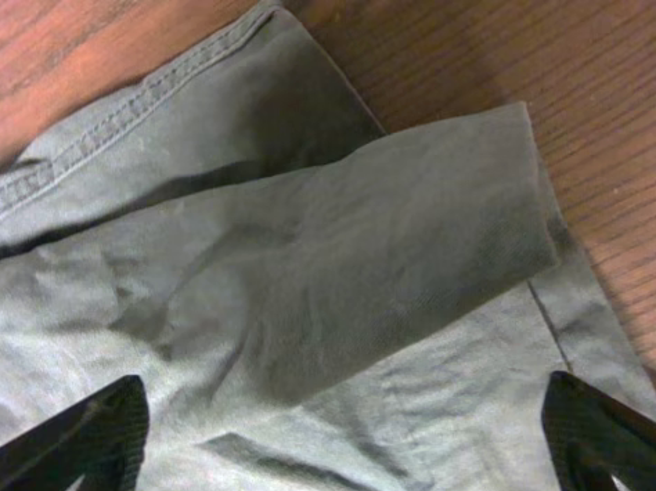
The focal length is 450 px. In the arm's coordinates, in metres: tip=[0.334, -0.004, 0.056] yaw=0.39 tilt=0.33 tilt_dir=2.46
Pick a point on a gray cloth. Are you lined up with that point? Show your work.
Gray cloth: at (343, 304)
Spot straight below the gripper: (370, 326)
Offset right in the image ≈ -0.009 m
Offset up in the image ≈ 0.006 m
Image right, in the arm's axes = (cos(yaw), sin(yaw)) = (cos(0.39), sin(0.39)) = (0.925, 0.380)
Image up, in the arm's axes = (-sin(yaw), cos(yaw)) = (-0.380, 0.925)
Move = offset right * image right + offset up * image up = -0.009 * (0.925, 0.380) + 0.006 * (-0.380, 0.925) = (-0.011, 0.002) m
New position = tip + move = (0.334, -0.004) + (-0.011, 0.002) = (0.323, -0.002) m
Length of the move = sqrt((-0.011)^2 + 0.002^2) = 0.011 m
Lined up (within 0.02 m)? 0.011 < 0.02, so yes
